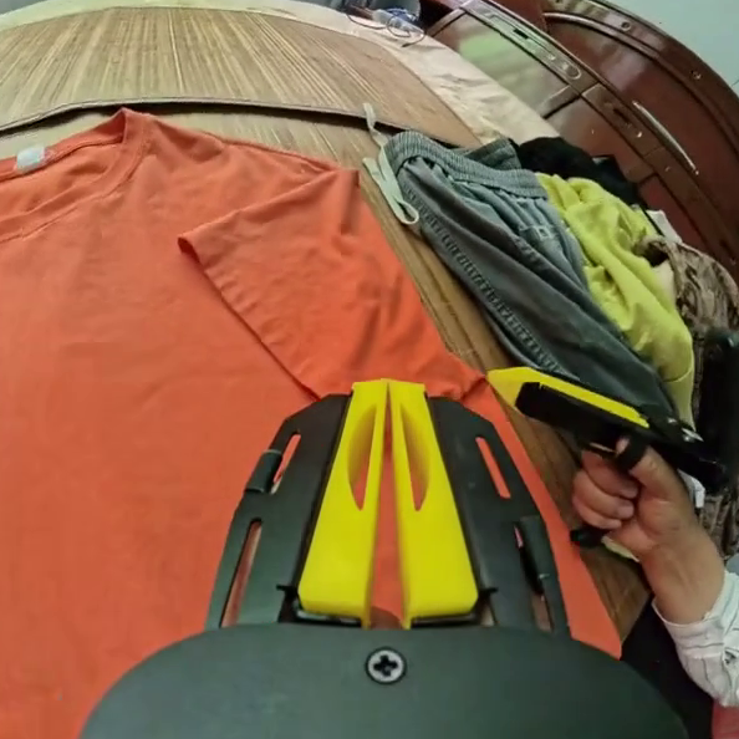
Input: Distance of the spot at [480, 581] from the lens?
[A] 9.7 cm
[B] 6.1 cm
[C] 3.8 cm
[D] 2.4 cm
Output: B
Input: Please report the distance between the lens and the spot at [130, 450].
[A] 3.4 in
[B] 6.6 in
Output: B
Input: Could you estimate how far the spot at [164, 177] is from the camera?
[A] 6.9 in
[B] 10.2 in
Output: B
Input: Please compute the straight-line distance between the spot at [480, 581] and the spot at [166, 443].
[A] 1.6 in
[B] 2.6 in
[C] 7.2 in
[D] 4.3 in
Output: C
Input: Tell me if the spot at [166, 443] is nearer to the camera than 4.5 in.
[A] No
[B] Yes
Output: A
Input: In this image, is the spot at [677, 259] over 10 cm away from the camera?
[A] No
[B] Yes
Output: B
